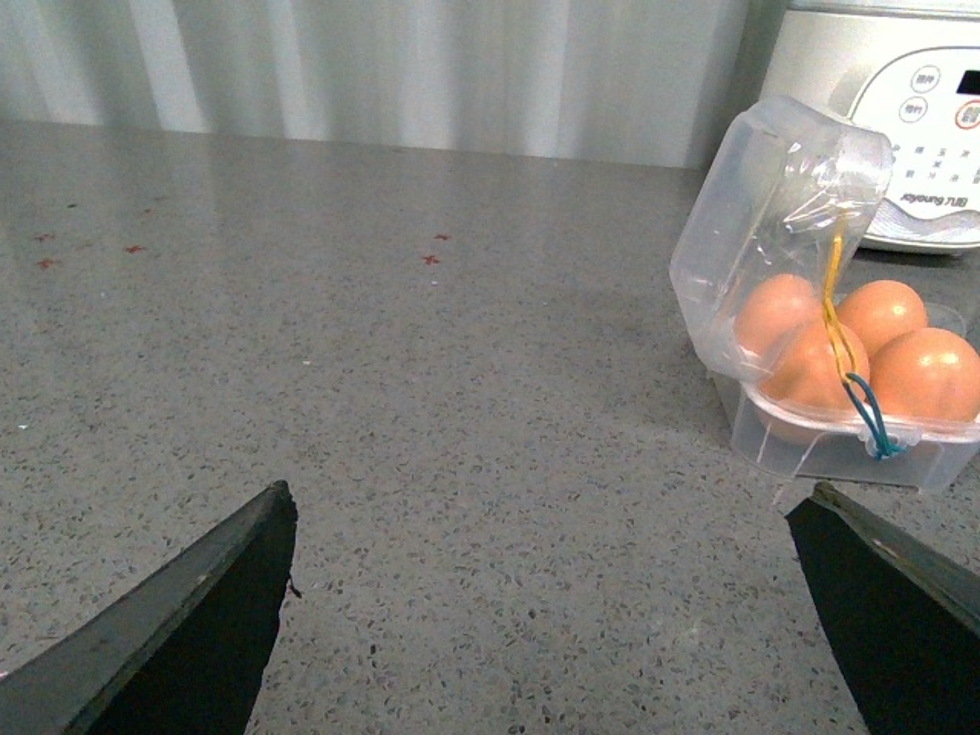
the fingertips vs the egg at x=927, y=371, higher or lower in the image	lower
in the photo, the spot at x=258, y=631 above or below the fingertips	below
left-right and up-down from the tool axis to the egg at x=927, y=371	right by 16 centimeters, down by 5 centimeters
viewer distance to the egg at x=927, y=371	24 centimeters
